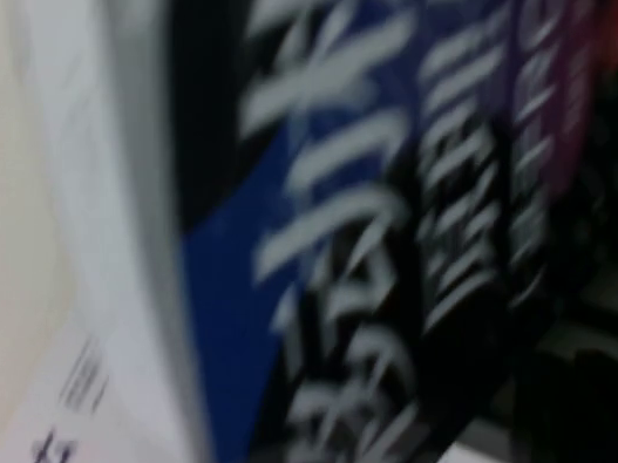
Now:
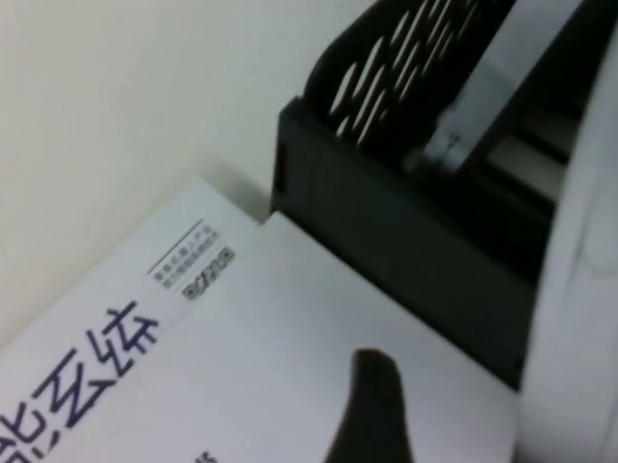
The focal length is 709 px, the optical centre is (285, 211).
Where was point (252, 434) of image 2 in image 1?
out of view
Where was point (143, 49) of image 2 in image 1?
[34, 165]
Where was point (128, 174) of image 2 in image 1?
[45, 288]
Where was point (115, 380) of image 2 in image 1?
out of view
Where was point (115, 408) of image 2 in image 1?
out of view
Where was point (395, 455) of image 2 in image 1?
on the gripper
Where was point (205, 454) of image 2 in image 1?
out of view
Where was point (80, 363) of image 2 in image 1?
out of view
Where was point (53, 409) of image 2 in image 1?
out of view
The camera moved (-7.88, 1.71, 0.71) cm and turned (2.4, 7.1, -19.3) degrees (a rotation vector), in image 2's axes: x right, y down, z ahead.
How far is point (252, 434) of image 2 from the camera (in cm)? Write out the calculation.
Same point in image 1: out of view, so can't triangulate
Depth ≈ 18.6 cm
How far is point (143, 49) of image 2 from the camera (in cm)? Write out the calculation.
Same point in image 1: (34, 165)
Lens distortion: small
With the camera's turn undone = (34, 165) rotated by (-2.4, -7.1, 19.3) degrees = (-40, 93)
Disparity in x = -40 - 143 = -183 px
Pixels from centre = -40 - 285 = -325 px
Depth = (focal length * move right - pixels from centre * move ahead) / disparity = (709 * (-7.88) - (-325) * 0.71) / (-183) = (-5586.92 - (-230.75)) / (-183) = -5356.17 / (-183) = 29.3 cm
